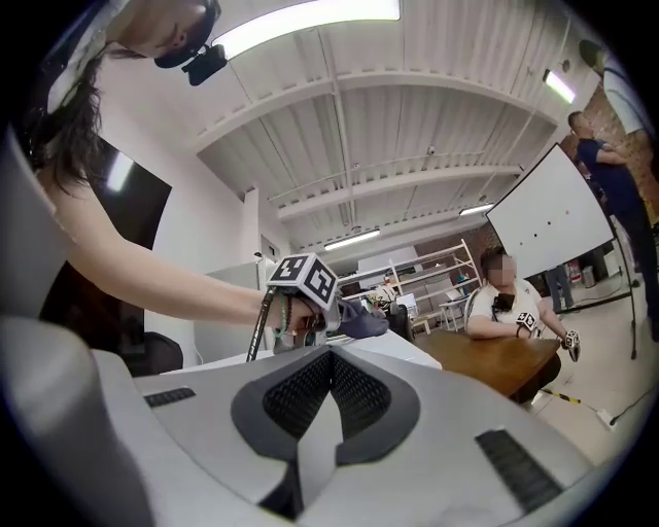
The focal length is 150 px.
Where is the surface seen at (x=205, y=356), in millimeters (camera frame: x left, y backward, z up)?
(759, -703, -554)

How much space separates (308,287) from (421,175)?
2986 millimetres

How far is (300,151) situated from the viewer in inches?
63.85

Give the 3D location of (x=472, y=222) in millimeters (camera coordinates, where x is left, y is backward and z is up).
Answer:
(-4287, -3696, 1286)

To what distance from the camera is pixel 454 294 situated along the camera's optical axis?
2.706 metres

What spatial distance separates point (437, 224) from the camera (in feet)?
12.715

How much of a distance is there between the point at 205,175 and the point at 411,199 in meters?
3.502

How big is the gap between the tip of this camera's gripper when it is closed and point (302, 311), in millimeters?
120

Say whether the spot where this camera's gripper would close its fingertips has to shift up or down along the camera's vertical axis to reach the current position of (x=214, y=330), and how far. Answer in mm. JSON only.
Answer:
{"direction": "down", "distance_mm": 340}

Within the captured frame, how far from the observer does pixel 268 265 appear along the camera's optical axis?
0.939 m

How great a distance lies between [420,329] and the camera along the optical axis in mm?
3016

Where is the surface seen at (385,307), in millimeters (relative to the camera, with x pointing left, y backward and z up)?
(-589, -1606, -460)

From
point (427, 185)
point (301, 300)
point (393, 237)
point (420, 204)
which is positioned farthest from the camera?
point (393, 237)

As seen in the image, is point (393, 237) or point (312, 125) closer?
point (312, 125)

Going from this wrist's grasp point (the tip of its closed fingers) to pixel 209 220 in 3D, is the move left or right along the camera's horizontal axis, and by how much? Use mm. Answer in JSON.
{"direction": "left", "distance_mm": 1115}

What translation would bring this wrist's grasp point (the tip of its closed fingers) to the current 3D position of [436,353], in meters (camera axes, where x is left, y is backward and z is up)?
(-0.600, -0.606, -0.450)

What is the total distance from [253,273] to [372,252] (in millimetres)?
3548

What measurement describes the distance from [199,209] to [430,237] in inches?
191.55

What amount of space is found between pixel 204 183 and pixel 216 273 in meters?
1.026

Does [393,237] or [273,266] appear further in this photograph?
[393,237]

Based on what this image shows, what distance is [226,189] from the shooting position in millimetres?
1497

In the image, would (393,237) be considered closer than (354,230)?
No

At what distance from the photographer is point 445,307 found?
9.475 feet

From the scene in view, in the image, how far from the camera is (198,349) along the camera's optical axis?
720mm

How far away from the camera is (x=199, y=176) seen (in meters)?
1.092

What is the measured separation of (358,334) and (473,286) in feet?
15.822

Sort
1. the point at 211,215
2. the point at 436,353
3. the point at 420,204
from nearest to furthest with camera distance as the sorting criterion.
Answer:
the point at 436,353 < the point at 211,215 < the point at 420,204
